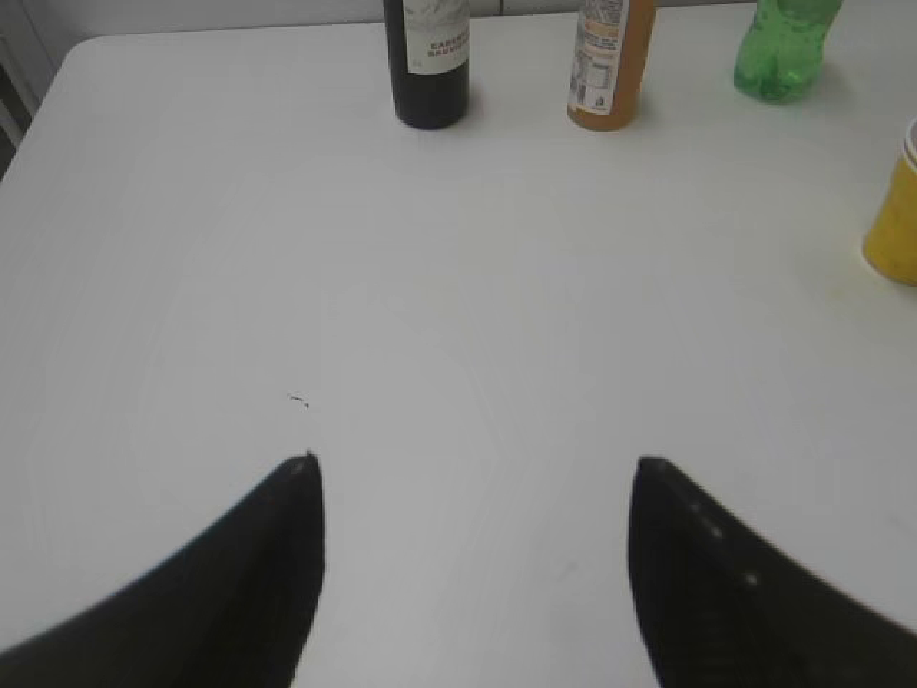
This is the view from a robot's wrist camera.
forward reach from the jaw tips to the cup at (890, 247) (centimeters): 32
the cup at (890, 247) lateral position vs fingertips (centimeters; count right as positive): 26
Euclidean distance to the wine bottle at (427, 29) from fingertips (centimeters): 43
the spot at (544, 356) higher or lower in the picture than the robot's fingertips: higher
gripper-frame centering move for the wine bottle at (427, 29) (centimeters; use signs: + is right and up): -3, 9
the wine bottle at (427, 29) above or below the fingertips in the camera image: above
